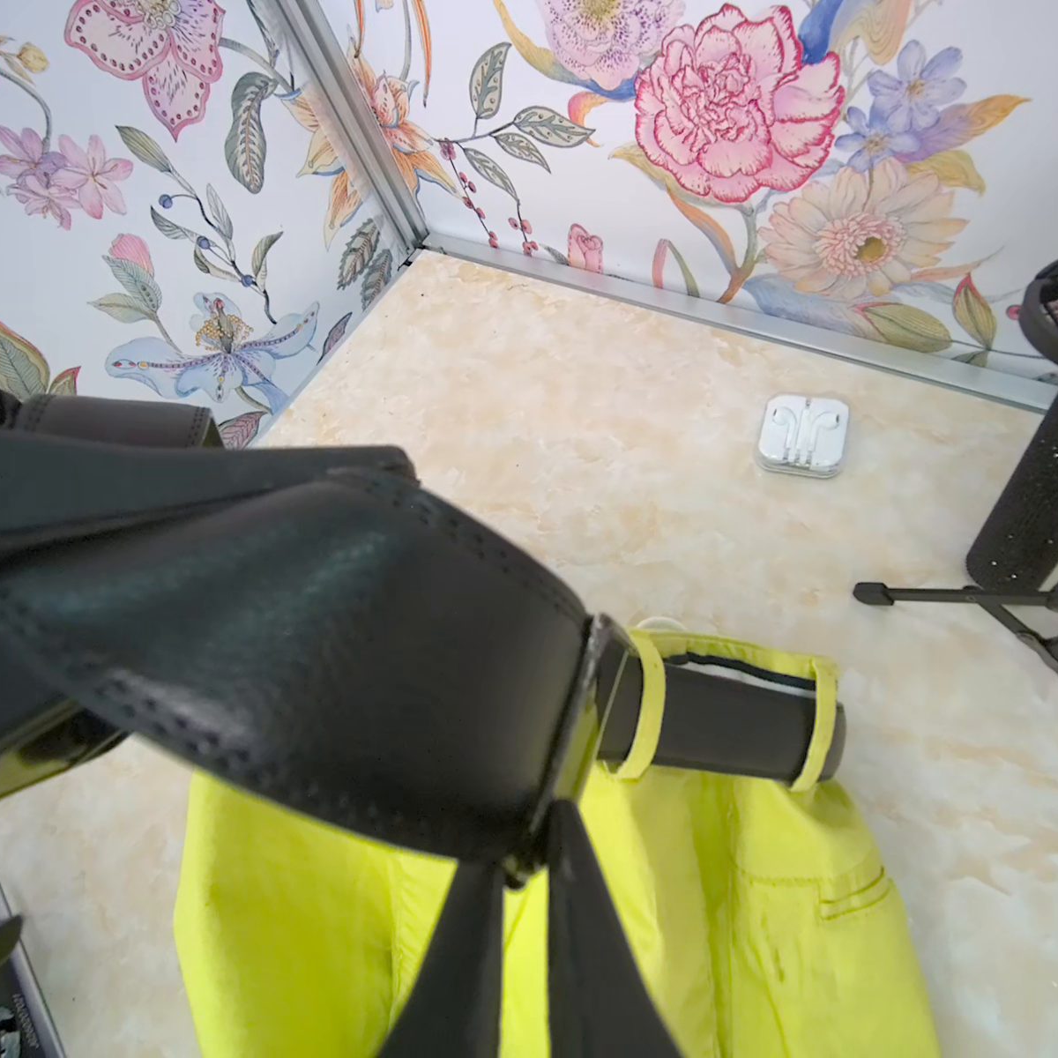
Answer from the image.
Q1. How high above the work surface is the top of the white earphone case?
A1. It reaches 18 millimetres.

